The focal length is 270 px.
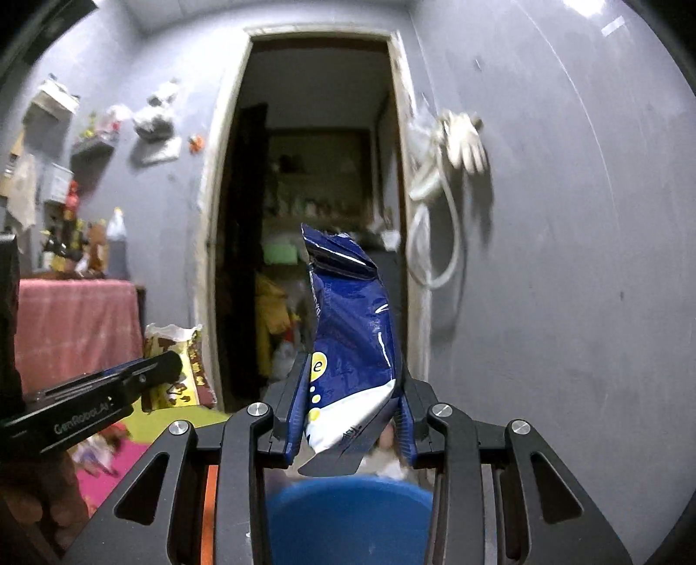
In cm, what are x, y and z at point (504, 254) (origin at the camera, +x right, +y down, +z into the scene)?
(39.6, -8.8, 57.8)

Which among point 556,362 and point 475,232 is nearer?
point 556,362

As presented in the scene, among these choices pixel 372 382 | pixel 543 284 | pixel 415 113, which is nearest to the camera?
pixel 372 382

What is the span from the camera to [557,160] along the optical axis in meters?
0.353

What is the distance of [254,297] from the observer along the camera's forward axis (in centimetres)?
152.2

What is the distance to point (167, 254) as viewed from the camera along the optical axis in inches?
29.90

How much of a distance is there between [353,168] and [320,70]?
94.9 centimetres

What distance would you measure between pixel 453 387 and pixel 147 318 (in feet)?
3.605

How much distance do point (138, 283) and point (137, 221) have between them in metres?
0.228

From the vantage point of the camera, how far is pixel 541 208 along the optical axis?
1.411 feet

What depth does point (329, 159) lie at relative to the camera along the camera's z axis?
2.115 m

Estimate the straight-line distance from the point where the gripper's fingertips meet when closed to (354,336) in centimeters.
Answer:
2.7

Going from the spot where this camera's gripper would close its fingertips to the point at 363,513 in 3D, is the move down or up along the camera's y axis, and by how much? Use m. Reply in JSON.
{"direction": "down", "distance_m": 0.354}

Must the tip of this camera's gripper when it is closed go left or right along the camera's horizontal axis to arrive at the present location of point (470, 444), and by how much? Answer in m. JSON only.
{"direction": "right", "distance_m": 0.034}

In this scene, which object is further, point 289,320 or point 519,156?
point 289,320

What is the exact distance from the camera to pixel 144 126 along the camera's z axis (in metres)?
0.644

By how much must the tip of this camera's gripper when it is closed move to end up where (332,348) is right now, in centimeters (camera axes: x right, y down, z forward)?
(-0.6, -1.2, -2.1)

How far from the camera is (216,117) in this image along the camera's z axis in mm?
771

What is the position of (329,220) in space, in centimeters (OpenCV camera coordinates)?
(-12.6, -56.0, 211.6)

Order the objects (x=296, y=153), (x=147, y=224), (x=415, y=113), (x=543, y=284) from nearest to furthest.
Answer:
(x=543, y=284) < (x=147, y=224) < (x=415, y=113) < (x=296, y=153)

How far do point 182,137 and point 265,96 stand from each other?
1.114 metres

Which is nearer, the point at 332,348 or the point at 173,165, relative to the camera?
the point at 332,348

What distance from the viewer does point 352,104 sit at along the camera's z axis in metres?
1.728

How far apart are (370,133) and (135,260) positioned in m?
2.079

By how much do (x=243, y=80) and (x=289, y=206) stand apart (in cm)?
122.0

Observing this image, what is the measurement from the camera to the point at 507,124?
47.8cm

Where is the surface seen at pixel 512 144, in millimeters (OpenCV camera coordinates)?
(405, -352, 481)
